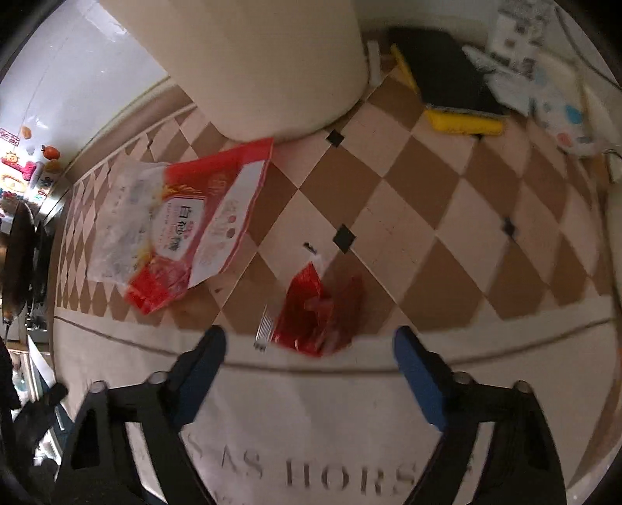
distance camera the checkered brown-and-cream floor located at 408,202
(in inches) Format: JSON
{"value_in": 5.6}
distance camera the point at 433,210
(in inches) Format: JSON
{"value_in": 5.4}
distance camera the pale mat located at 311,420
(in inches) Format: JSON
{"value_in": 5.3}
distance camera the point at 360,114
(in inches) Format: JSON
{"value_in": 6.3}
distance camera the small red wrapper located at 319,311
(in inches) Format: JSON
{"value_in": 5.5}
